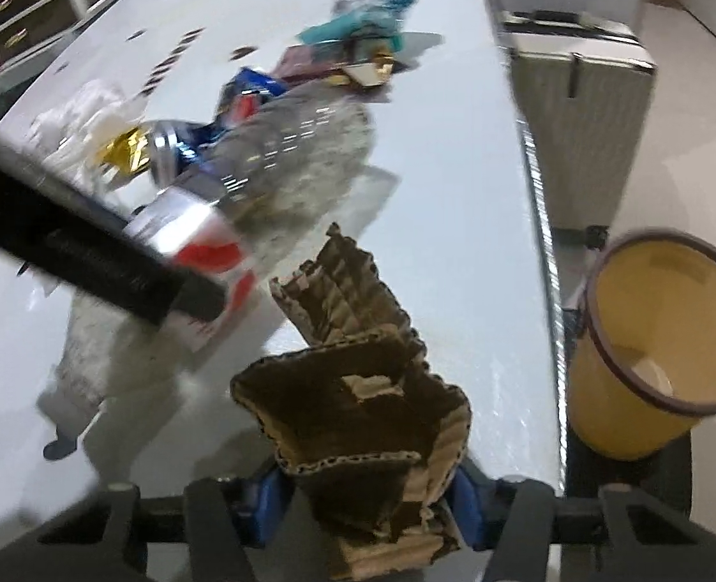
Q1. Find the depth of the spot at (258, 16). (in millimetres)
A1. 494

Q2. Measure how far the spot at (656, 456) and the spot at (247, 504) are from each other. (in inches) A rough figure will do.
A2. 29

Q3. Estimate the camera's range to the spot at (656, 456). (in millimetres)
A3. 595

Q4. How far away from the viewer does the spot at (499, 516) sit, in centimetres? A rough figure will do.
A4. 9

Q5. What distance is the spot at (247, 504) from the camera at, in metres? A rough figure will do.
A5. 0.09

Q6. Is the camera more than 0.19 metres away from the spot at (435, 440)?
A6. No

